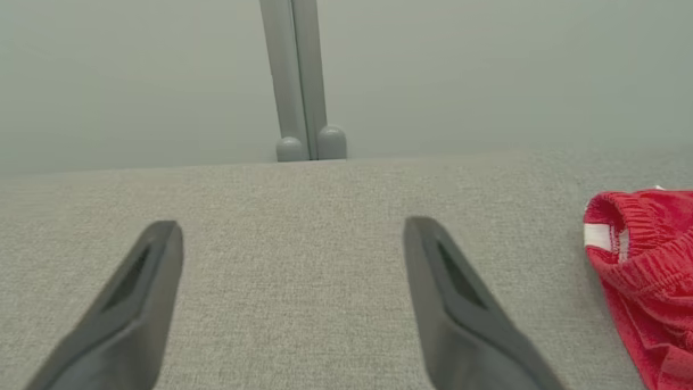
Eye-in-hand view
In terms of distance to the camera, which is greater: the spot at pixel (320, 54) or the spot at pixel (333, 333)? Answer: The spot at pixel (320, 54)
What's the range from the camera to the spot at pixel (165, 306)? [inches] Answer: 3.4 in
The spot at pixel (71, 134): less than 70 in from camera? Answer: Yes
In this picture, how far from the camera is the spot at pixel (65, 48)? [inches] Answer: 27.8 in
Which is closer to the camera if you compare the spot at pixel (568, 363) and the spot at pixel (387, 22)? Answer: The spot at pixel (568, 363)
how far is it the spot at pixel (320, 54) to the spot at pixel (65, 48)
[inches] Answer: 13.5 in
